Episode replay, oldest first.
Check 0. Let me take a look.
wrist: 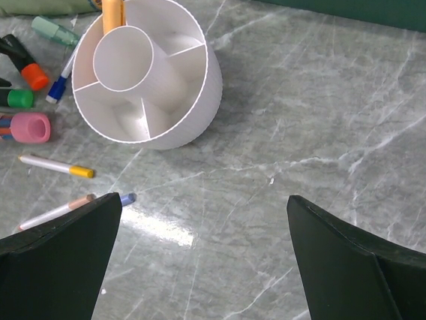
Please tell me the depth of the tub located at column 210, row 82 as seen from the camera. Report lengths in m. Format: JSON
{"estimate_m": 0.281}
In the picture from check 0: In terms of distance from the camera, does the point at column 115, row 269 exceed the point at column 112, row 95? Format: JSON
{"estimate": true}
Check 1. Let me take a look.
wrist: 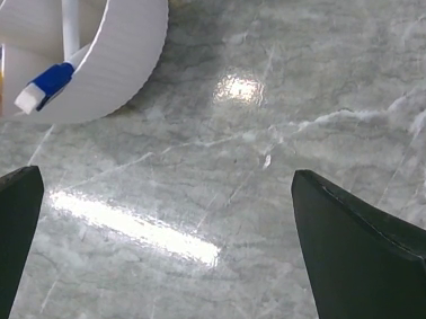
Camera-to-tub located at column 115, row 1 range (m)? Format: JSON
{"estimate_m": 0.221}
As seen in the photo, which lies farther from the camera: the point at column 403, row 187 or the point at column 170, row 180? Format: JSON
{"estimate": "point at column 170, row 180"}
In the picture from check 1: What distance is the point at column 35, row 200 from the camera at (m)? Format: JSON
{"estimate_m": 0.142}
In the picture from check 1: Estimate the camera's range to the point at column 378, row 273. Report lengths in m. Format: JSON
{"estimate_m": 0.090}
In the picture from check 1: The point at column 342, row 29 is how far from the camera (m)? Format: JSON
{"estimate_m": 0.273}
